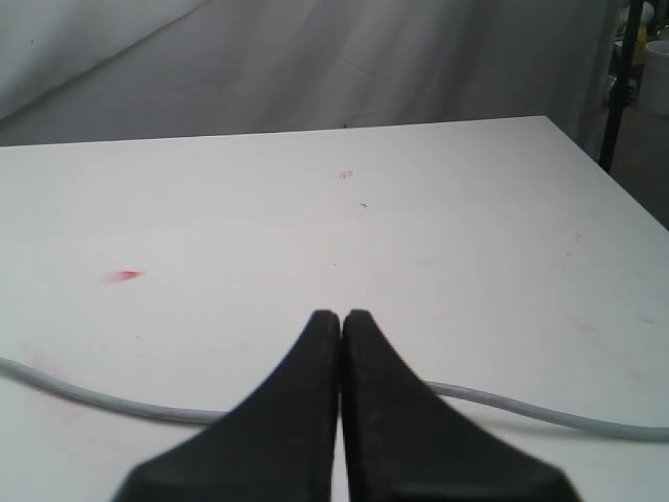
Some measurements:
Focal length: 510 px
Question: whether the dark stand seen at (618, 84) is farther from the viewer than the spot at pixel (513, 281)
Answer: yes

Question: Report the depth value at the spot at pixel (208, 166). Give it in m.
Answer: 0.594 m

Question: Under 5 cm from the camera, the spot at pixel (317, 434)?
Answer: no

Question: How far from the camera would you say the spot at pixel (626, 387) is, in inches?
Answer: 12.7 in

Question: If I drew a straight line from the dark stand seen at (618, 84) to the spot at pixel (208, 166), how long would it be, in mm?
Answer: 730 mm

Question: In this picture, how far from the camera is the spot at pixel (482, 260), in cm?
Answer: 43.2 cm

